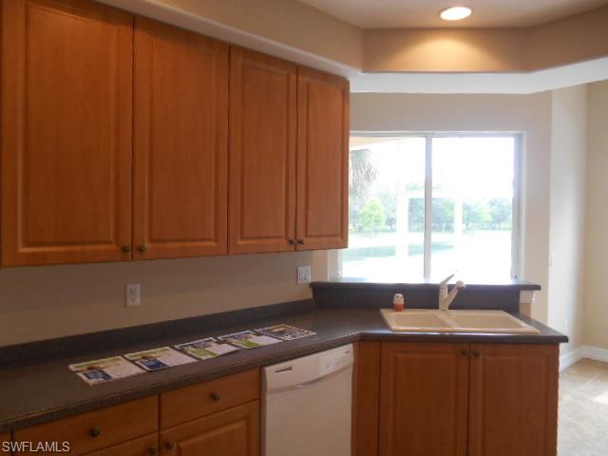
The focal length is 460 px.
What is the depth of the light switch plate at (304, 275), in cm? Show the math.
Endpoints: (304, 266), (304, 283)
Actual span ≈ 11.9 cm
Apparent span = 283 − 266 = 17 px
Depth = focal length × actual span ÷ apparent span = 460 × 11.9 ÷ 17 = 322.0 cm
